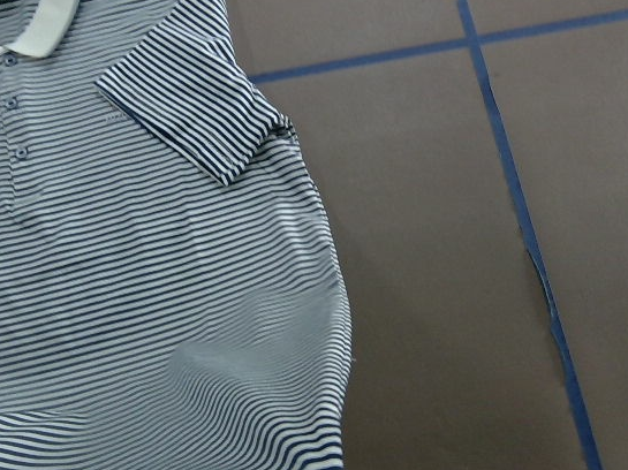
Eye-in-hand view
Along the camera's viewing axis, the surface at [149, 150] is 46 cm out.
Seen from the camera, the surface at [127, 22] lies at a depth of 51 cm.
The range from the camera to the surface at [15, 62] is 50 cm.
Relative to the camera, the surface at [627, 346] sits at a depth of 40 cm.
